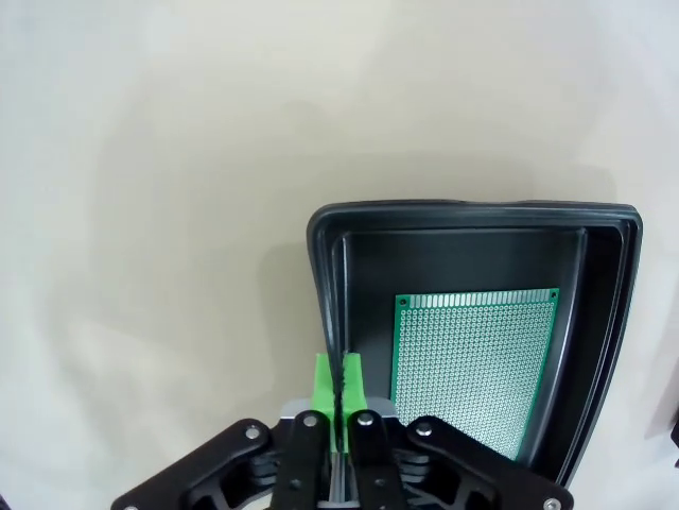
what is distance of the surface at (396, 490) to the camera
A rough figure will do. 8 centimetres
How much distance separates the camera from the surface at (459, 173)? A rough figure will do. 15 centimetres
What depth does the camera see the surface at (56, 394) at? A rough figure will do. 17 centimetres
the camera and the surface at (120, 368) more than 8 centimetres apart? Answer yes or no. yes
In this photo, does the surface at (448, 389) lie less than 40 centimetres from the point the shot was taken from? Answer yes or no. yes
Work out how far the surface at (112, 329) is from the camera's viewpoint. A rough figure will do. 16 centimetres
